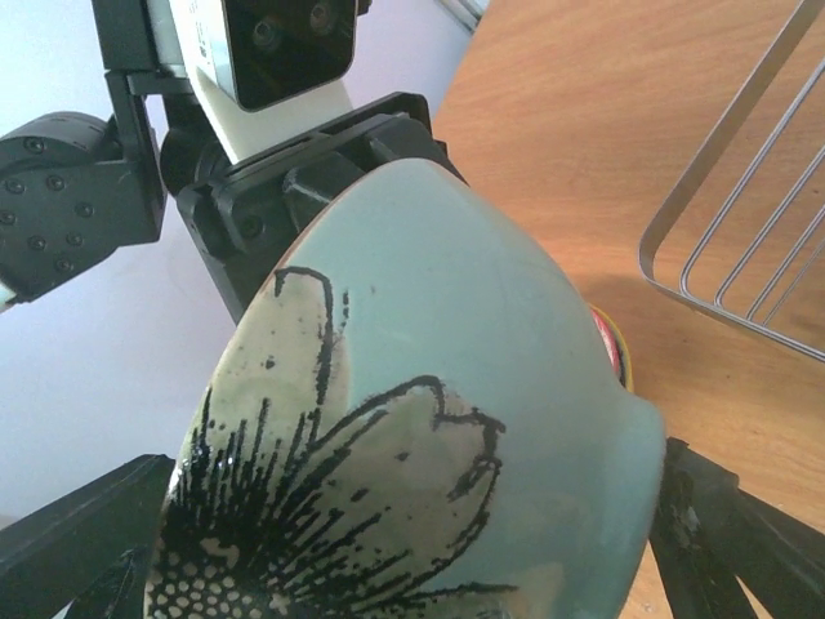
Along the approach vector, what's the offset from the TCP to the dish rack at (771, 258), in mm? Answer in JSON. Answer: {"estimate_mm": 207}
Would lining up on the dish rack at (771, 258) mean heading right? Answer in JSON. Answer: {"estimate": true}
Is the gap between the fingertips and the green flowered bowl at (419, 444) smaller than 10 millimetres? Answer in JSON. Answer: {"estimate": false}
